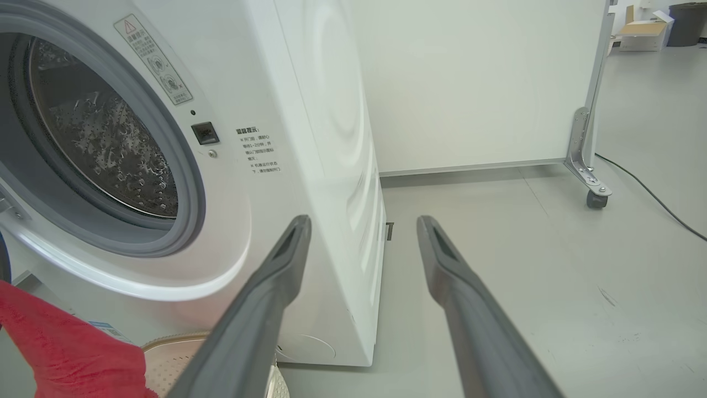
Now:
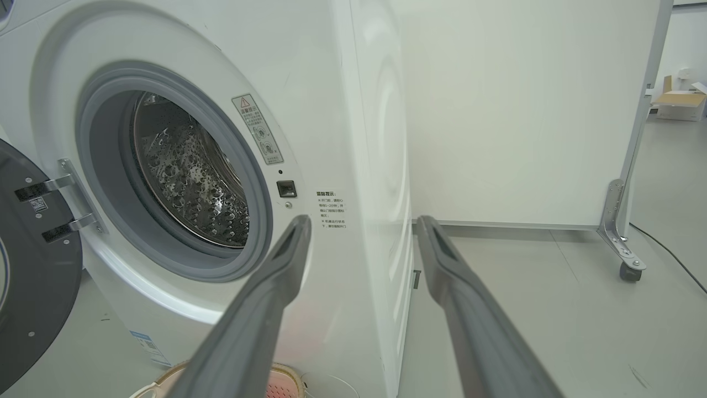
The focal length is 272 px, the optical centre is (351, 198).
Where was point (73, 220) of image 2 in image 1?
out of view
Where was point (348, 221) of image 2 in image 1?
[281, 162]
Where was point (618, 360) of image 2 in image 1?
[587, 283]
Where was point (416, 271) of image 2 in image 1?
[389, 223]
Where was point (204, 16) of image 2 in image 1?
out of view
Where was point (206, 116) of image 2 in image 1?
[87, 51]
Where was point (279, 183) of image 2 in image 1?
[195, 128]
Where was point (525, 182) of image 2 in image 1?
[492, 120]
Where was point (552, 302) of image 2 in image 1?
[522, 236]
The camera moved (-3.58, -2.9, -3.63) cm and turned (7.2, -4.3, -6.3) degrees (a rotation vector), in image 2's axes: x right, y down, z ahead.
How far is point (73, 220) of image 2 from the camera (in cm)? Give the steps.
Match in image 1: out of view, so can't triangulate
Depth by eye ≈ 38.5 cm
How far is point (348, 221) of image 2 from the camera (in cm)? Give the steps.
Match in image 1: (281, 162)
Lens distortion: small
Without the rotation = (281, 162) rotated by (-7.2, 4.3, 6.3) degrees = (305, 190)
Disparity in x = 305 - 348 = -43 px
Pixels from centre = 305 - 351 = -46 px
Depth = (focal length × move right - pixels from centre × move ahead) / disparity = (272 × (-3.58) - (-46) × (-3.63)) / (-43) = (-973.76 - 166.98) / (-43) = -1140.74 / (-43) = 26.5 cm
